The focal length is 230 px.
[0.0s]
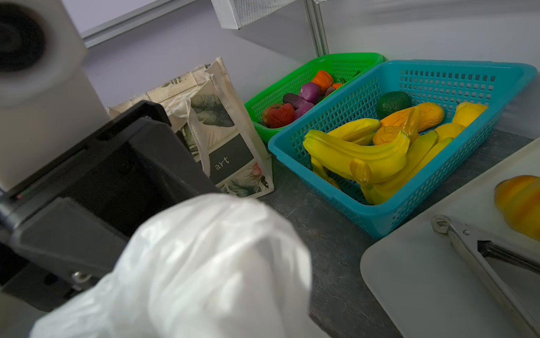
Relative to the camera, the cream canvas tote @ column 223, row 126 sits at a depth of 16.3 inches.
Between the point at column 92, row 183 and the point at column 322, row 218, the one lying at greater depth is the point at column 322, row 218.
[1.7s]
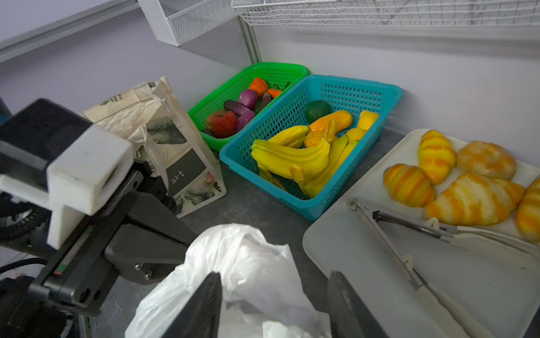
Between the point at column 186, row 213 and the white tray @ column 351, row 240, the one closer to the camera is the white tray @ column 351, row 240.
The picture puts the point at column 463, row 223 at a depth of 14.0 inches.
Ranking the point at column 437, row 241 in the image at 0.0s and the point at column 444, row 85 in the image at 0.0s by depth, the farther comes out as the point at column 444, row 85 in the image at 0.0s.
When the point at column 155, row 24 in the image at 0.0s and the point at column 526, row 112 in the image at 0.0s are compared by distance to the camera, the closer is the point at column 526, row 112 in the image at 0.0s.
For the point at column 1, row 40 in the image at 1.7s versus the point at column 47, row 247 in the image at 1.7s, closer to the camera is the point at column 47, row 247 in the image at 1.7s.
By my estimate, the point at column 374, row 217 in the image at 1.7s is 15.5 inches from the camera.
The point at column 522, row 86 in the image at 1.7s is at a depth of 14.3 inches.
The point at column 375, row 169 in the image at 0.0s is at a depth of 13.6 inches.
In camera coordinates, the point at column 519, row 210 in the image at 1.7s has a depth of 13.4 inches.
